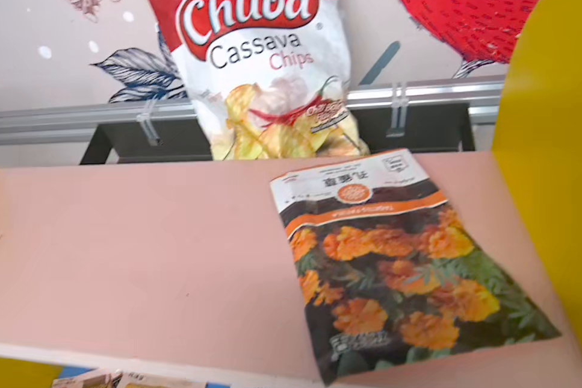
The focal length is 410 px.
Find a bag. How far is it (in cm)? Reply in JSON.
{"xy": [245, 9], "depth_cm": 35.8}
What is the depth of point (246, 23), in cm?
35.7
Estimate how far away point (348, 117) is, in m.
0.38
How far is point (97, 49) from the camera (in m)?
0.50
